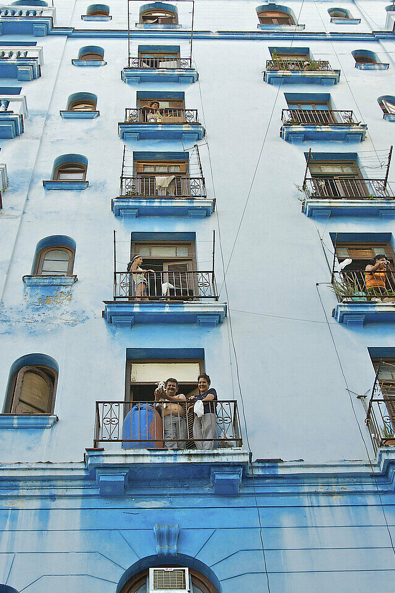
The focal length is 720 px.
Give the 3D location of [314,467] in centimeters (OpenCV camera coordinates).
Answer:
(208, 304, 1280)

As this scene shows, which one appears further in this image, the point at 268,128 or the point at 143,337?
the point at 268,128

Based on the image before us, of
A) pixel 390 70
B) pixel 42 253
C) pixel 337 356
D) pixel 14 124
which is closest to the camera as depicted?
pixel 337 356

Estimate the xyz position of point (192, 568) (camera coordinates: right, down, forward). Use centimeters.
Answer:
(-8, 459, 1211)

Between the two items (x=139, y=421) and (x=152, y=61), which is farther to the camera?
(x=152, y=61)

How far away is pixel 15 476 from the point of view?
41.0 feet

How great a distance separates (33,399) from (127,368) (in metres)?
2.04

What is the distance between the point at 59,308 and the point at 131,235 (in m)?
3.19

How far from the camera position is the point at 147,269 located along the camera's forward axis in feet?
57.9

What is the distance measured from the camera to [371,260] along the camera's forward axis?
1768 cm

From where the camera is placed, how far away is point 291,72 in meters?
24.6

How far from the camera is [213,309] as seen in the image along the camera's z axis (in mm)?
15778

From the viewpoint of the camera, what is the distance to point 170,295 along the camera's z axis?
1634cm

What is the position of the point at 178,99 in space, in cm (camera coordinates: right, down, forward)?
(-63, -656, 2418)

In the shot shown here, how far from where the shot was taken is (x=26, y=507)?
482 inches

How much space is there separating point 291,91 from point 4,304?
13193 millimetres

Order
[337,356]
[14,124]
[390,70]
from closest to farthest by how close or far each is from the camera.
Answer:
[337,356] < [14,124] < [390,70]

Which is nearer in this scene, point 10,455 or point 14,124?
point 10,455

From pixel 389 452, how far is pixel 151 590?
4700mm

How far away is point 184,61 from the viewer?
2578 centimetres

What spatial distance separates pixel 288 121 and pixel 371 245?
214 inches

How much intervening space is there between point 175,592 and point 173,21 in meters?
23.9

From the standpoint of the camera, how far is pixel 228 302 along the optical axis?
53.5 ft
